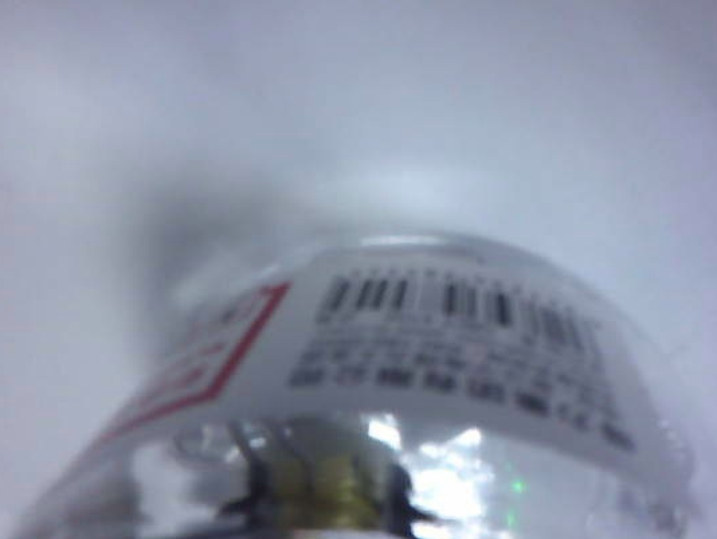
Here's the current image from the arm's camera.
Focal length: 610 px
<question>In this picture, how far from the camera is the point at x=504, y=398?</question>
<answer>Looks like 6.5 cm.</answer>
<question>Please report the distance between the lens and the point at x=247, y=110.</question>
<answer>I'd estimate 8.8 cm.</answer>
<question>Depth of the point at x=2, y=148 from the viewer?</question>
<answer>I'd say 9.8 cm.</answer>
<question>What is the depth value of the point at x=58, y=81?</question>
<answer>The point at x=58, y=81 sits about 9.1 cm away.</answer>
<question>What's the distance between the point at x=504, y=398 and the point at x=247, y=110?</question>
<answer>Somewhere around 5.3 cm.</answer>
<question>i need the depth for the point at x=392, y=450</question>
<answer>9.7 cm, roughly.</answer>
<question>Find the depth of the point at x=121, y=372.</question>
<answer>Maybe 11.2 cm.</answer>
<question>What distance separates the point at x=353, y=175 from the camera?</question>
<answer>8.9 cm or so.</answer>
